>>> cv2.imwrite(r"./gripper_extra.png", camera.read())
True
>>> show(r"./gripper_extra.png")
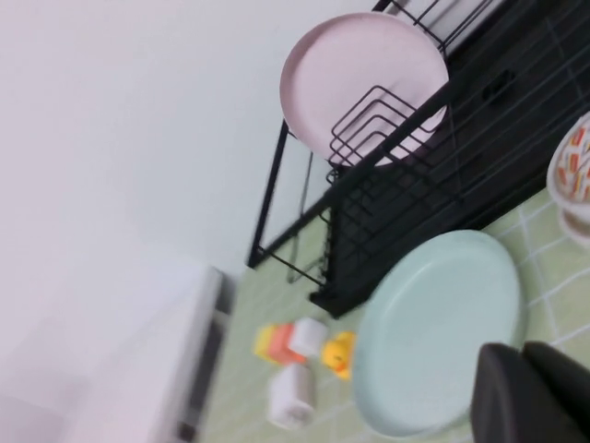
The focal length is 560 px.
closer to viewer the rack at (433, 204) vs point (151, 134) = the rack at (433, 204)
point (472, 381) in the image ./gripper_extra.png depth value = 42 cm
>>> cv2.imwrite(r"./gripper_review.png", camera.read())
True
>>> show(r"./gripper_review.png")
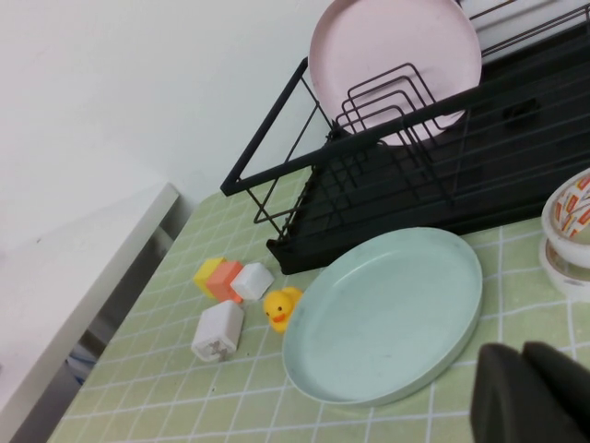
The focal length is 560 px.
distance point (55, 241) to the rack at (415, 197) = 87 cm
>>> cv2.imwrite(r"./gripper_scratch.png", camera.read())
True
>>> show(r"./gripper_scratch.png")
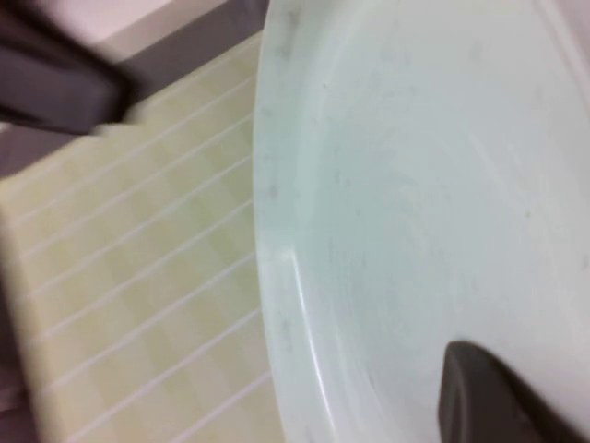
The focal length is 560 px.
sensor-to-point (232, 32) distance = 65 cm
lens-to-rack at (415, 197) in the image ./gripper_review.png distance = 56 cm
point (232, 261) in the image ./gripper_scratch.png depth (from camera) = 45 cm
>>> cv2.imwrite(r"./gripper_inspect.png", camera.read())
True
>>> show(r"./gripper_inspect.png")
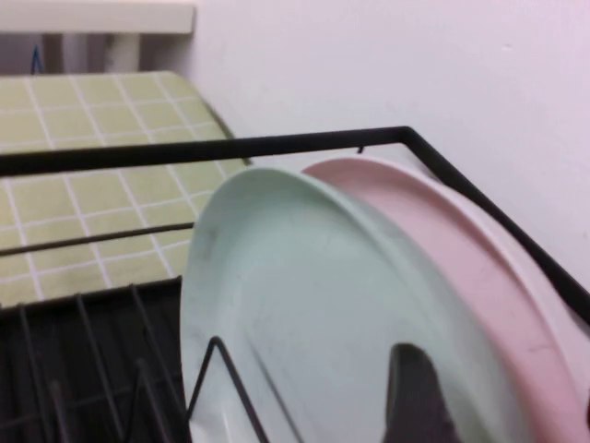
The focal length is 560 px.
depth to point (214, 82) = 60 cm
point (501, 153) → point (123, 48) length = 52 cm
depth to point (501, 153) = 30 cm
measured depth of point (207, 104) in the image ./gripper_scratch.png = 56 cm
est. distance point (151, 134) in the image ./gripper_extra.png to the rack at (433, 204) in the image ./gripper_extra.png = 48 cm
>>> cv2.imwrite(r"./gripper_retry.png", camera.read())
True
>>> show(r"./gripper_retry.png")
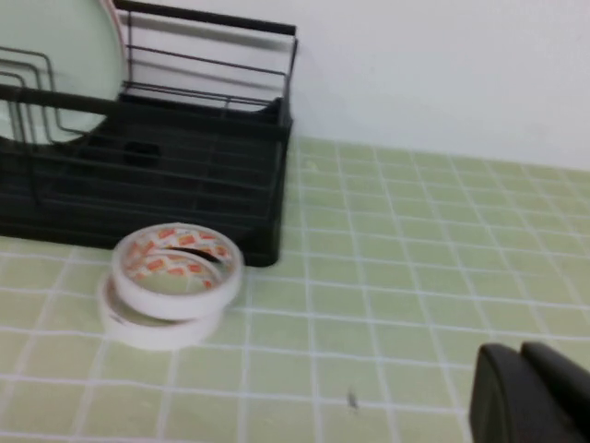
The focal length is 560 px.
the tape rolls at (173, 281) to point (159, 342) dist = 7 cm
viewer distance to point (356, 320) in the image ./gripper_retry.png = 44 cm
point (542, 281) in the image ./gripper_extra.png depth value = 42 cm
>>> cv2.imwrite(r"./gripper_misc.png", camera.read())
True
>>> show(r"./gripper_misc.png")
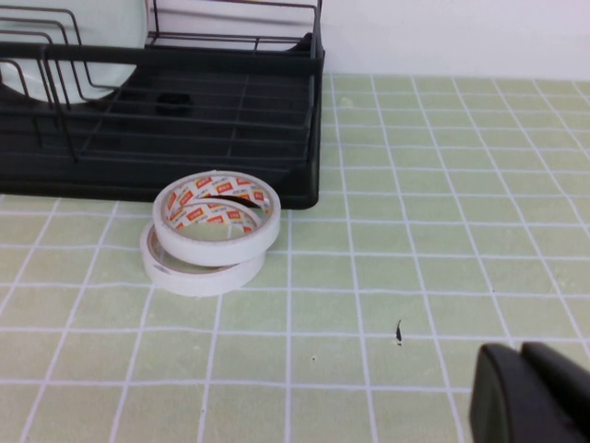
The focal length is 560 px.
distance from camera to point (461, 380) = 35 cm
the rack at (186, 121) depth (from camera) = 53 cm
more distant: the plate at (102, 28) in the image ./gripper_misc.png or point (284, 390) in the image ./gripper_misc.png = the plate at (102, 28) in the image ./gripper_misc.png
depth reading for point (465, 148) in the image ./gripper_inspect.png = 33 cm
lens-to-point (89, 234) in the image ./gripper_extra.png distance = 103 cm
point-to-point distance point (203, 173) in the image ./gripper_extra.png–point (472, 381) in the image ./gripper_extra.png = 59 cm
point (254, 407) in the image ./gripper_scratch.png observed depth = 38 cm
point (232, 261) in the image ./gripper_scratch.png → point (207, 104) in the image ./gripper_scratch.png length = 19 cm
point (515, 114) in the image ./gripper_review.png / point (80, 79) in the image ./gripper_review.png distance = 69 cm
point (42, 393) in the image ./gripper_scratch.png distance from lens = 42 cm
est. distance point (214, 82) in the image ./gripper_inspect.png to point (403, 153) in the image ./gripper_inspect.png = 30 cm
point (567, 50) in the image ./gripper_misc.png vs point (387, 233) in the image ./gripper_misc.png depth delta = 24 cm
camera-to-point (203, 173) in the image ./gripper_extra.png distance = 90 cm
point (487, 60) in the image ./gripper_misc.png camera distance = 70 cm
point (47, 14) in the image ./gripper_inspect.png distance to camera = 58 cm
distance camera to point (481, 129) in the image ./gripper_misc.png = 58 cm
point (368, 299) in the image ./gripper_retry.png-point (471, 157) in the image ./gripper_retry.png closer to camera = point (368, 299) in the image ./gripper_retry.png
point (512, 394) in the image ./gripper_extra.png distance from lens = 9 cm
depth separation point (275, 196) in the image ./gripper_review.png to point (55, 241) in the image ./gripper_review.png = 40 cm
